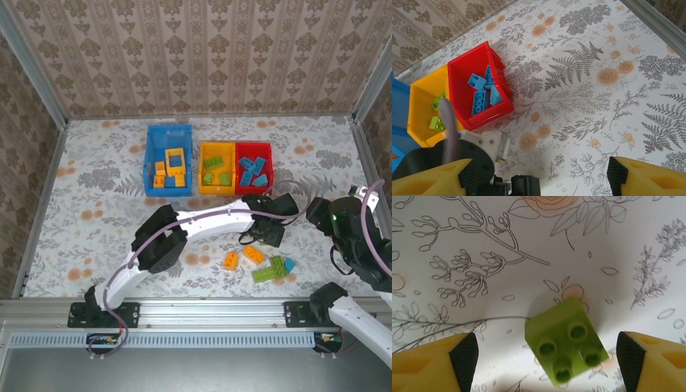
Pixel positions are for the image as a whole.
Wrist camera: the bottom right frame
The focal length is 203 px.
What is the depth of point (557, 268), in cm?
11.0
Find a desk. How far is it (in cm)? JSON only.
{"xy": [480, 205], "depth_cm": 10.1}
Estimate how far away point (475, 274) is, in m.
0.107
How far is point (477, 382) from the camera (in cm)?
11.8
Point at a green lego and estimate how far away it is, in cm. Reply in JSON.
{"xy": [565, 348], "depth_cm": 9.6}
